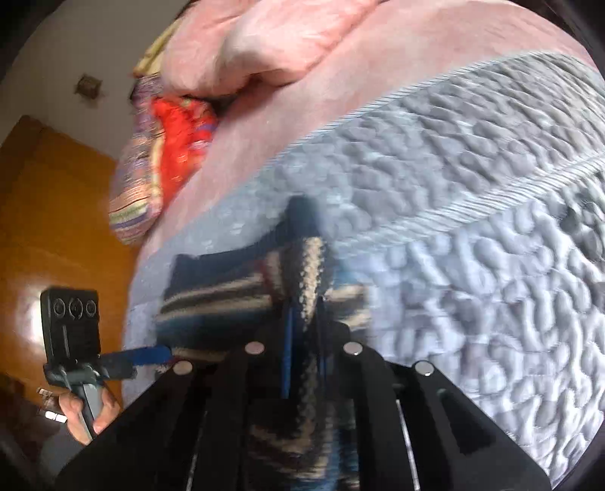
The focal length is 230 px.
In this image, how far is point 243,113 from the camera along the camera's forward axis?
50.8 cm

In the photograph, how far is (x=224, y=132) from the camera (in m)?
0.560

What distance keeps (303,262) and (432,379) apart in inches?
4.02

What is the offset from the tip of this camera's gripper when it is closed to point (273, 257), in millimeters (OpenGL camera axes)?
(-24, 29, -46)

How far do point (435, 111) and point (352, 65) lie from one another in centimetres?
18.8

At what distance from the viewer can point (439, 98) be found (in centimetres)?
15.8

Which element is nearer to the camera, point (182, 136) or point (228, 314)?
point (228, 314)

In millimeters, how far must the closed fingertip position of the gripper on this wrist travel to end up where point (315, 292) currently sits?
12

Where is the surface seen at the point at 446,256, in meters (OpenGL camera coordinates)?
(0.095, -0.006, -0.133)

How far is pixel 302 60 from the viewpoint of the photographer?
360mm

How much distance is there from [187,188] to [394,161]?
2.060 ft

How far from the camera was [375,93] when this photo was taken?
0.709ft

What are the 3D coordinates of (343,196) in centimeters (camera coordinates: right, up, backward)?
(3.6, 4.7, -20.6)

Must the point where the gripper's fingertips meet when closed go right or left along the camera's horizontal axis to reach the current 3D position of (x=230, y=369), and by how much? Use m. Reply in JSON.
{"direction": "left", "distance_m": 0.025}

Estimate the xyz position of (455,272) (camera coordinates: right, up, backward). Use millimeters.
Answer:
(99, -16, -126)

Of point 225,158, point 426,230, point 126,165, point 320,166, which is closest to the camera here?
point 426,230

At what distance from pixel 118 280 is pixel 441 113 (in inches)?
90.86

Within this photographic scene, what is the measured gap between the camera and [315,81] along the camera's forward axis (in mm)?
317

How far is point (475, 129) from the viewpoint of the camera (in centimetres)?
13.2

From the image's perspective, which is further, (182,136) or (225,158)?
(182,136)

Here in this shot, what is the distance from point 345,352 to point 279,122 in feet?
1.212

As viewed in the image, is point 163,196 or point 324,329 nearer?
point 324,329

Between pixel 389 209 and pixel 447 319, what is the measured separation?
94 millimetres

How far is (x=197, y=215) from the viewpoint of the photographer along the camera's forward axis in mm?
468

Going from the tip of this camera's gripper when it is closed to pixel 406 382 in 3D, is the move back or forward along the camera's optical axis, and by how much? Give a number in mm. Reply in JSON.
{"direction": "back", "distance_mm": 64}

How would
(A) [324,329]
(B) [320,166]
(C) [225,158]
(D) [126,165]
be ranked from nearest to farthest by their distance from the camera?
1. (A) [324,329]
2. (B) [320,166]
3. (C) [225,158]
4. (D) [126,165]

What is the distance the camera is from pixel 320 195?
0.226m
